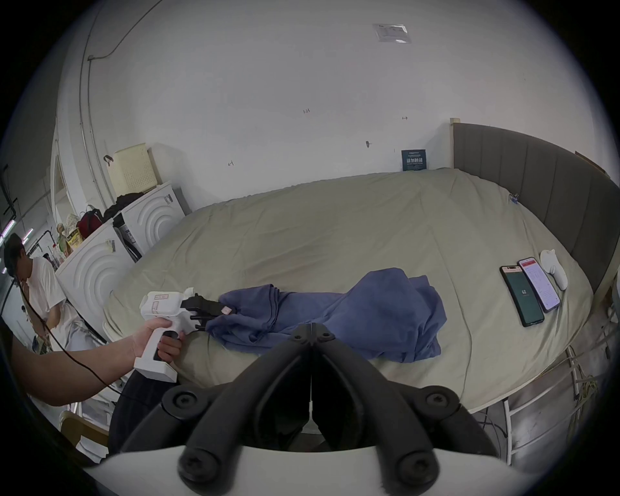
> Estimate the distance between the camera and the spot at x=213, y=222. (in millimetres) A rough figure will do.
914 mm
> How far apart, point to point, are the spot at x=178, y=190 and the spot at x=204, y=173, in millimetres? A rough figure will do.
404 mm
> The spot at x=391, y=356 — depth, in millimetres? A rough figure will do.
227 mm
